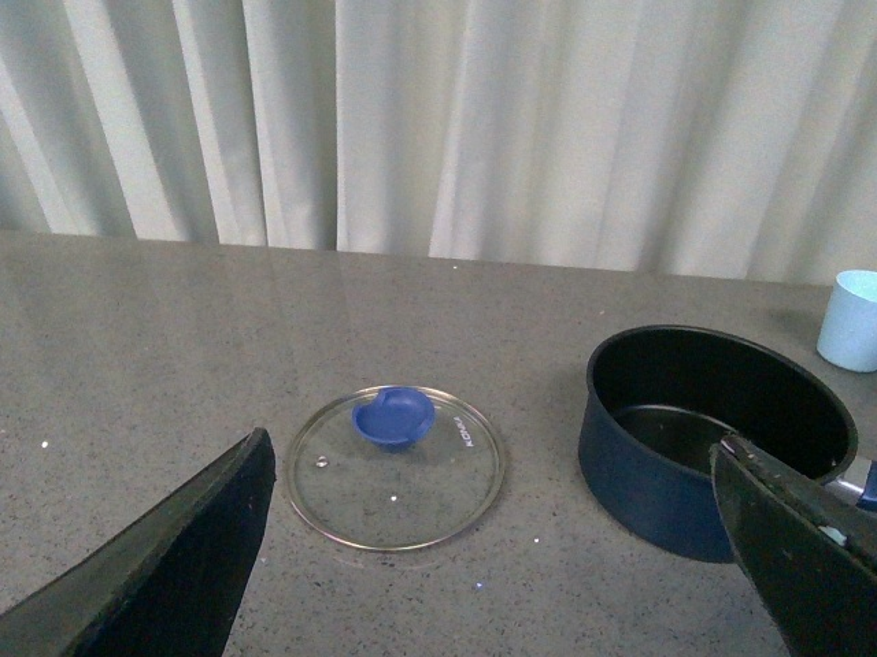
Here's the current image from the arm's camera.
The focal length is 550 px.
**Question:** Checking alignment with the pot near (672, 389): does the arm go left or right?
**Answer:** Right, I think.

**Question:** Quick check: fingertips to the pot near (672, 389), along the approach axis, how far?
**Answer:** Roughly 30.5 cm.

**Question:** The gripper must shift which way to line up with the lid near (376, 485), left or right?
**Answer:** Left, no doubt.

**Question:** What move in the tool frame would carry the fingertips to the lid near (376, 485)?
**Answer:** You'd move 5.4 cm left, 22.9 cm down and 21.9 cm forward.

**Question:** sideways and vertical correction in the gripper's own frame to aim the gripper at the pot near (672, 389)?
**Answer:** In the gripper's frame, pointing the fingers straight at the pot near (672, 389) calls for a shift of 19.3 cm right and 20.4 cm down.

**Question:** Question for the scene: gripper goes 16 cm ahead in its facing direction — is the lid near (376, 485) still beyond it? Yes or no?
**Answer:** Yes

